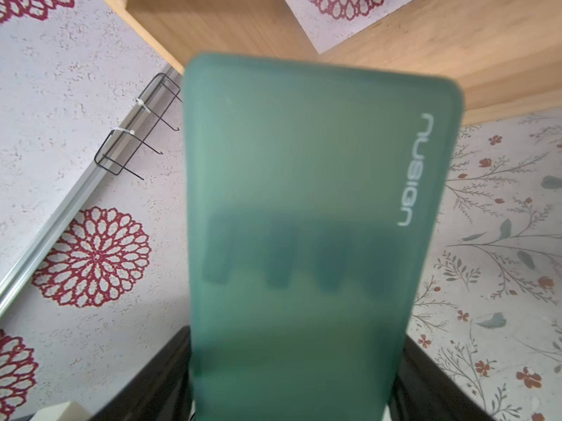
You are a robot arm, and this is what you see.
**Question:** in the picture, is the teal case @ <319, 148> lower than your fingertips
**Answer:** no

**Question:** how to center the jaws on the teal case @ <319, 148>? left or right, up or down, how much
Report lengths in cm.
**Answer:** 0.7 cm to the right, 7.3 cm up

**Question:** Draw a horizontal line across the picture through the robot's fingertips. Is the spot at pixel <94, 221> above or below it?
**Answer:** above

